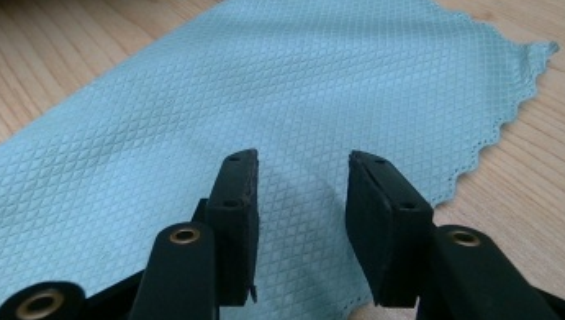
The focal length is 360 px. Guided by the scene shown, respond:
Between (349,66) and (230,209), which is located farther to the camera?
(349,66)

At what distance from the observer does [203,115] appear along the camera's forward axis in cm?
13.3

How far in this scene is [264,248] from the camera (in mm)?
107

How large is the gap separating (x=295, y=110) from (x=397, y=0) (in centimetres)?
7.9

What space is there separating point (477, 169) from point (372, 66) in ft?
0.184

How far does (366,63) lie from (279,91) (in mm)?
38

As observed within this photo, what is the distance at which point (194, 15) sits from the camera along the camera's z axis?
0.537ft

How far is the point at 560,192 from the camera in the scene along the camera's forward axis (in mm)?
116

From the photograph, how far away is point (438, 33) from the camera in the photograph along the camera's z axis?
15.4 centimetres

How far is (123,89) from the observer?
13.4 centimetres

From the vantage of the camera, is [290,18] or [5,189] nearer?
[5,189]

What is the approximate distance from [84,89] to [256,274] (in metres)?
0.098

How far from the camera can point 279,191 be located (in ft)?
0.383

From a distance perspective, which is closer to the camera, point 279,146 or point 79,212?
point 79,212

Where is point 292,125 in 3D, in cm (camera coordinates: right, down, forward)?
(0.3, -1.2, 13.0)

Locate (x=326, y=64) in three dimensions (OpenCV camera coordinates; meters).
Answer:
(0.018, -0.039, 0.146)

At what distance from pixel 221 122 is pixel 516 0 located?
0.144 metres

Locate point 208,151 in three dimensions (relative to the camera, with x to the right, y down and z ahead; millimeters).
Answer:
(-25, -3, 120)

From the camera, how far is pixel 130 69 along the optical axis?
14.1 centimetres

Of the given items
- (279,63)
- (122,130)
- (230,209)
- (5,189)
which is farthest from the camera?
(279,63)

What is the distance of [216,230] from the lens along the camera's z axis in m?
0.069

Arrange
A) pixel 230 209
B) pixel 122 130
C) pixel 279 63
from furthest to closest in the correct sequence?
pixel 279 63 → pixel 122 130 → pixel 230 209

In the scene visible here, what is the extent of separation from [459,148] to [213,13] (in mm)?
118
